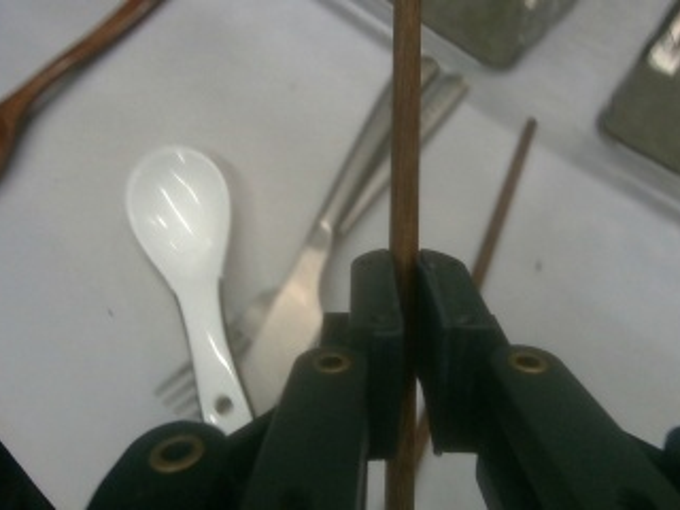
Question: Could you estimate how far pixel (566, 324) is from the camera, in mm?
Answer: 179mm.

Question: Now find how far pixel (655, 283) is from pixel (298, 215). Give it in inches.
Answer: About 6.0in, straight-line.

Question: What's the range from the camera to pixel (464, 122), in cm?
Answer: Roughly 21.4cm from the viewpoint.

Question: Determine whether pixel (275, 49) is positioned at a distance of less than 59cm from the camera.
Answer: yes

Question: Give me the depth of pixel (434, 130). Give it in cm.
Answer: Around 21.2cm.

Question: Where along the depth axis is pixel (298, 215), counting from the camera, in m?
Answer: 0.206m from the camera.

